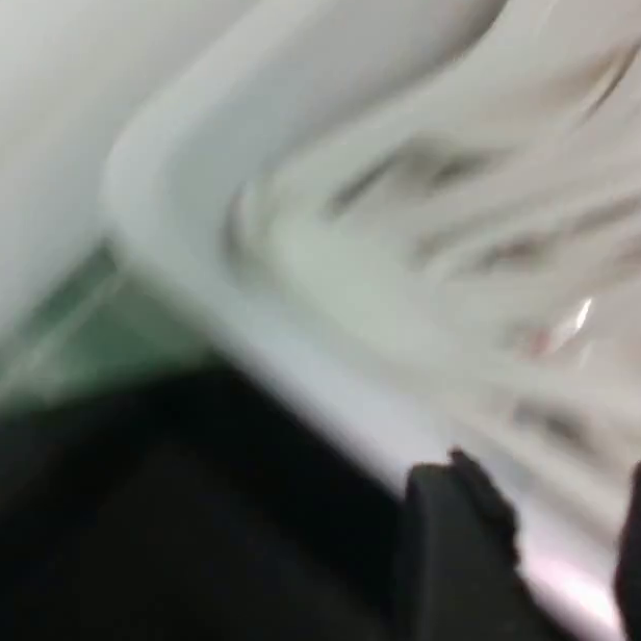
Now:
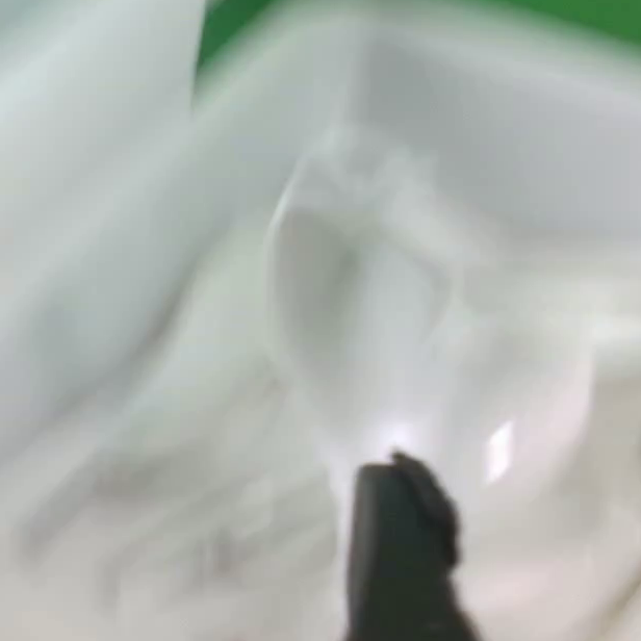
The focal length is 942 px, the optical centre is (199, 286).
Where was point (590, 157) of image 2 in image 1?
out of view
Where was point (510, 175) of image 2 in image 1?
out of view
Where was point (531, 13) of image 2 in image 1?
out of view
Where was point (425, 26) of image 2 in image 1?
out of view
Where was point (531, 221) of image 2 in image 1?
out of view
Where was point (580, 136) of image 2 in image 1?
out of view
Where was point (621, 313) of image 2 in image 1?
out of view
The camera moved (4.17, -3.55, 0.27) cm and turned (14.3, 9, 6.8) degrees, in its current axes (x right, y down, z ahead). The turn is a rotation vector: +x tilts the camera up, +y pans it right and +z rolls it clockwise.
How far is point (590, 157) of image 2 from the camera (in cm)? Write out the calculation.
Same point in image 1: out of view, so can't triangulate
Depth by eye ≈ 32.5 cm
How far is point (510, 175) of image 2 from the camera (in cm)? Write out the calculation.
Same point in image 1: out of view, so can't triangulate
Depth by eye ≈ 34.4 cm
